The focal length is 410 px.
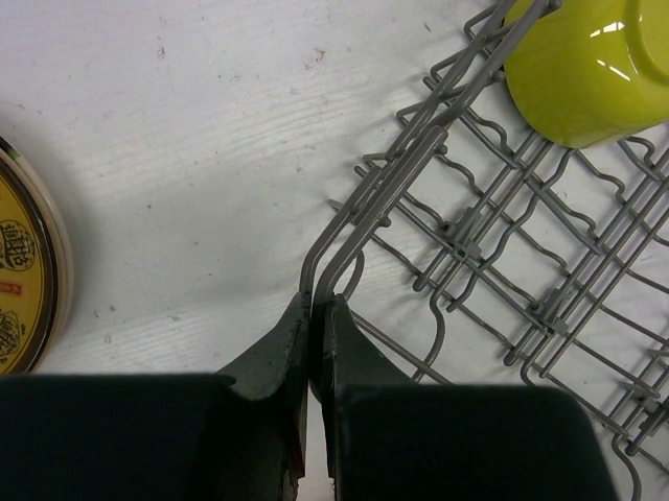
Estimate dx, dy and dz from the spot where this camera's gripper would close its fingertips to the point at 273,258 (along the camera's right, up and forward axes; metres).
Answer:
(-0.028, 0.022, 0.068)

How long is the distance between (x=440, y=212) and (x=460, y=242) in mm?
21

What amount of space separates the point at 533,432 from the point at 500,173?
22.6 cm

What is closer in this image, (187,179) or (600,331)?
(187,179)

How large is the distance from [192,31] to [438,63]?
0.407 ft

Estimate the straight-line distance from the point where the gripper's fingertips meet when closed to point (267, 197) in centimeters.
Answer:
8.7

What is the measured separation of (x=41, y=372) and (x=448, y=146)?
0.242 meters

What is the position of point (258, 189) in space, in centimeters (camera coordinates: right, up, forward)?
(-4.2, 3.3, 20.8)

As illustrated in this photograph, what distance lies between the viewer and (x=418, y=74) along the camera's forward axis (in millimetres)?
215

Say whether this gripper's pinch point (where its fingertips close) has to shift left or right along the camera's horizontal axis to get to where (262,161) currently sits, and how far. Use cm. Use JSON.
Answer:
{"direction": "left", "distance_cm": 3.1}

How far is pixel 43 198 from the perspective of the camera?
0.168m

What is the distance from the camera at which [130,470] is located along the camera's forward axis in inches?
1.16

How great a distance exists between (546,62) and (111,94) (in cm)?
20.4

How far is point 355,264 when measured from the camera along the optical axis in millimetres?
227

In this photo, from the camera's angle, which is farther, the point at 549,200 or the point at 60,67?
the point at 549,200

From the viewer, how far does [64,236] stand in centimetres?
17.5

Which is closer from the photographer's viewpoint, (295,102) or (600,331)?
(295,102)

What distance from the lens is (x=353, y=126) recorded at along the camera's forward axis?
0.213 metres

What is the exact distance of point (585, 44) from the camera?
17.6 cm

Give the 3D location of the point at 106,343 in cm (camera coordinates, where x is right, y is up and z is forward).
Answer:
(-12.0, -4.6, 20.6)

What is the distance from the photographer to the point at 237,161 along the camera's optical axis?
0.203 metres

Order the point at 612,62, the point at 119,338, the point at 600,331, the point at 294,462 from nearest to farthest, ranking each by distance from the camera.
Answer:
the point at 294,462 → the point at 612,62 → the point at 119,338 → the point at 600,331

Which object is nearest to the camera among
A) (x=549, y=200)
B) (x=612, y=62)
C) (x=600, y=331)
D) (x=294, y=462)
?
(x=294, y=462)

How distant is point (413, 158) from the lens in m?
0.129

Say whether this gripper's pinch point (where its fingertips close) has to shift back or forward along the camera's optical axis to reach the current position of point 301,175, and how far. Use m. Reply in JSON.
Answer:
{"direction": "forward", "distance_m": 0.063}

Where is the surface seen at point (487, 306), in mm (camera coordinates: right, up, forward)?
(91, -33, 252)

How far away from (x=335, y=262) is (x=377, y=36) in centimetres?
13.9
